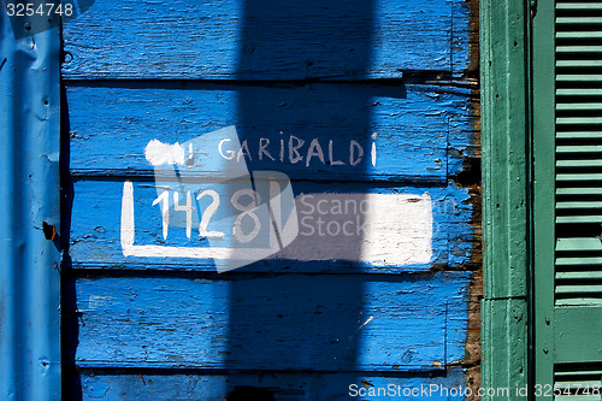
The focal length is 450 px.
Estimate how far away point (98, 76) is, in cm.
72.2
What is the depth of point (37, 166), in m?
0.708
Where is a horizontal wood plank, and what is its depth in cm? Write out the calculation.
Location: (276, 127)
Edges: (70, 123), (471, 134)
Apparent span = √((471 − 70)² + (134 − 123)²) = 401 px
Physical span ≈ 64.0 cm
Depth = focal length × physical span ÷ apparent span = 450 × 64.0 ÷ 401 = 71.8 cm
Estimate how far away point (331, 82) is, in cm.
72.5
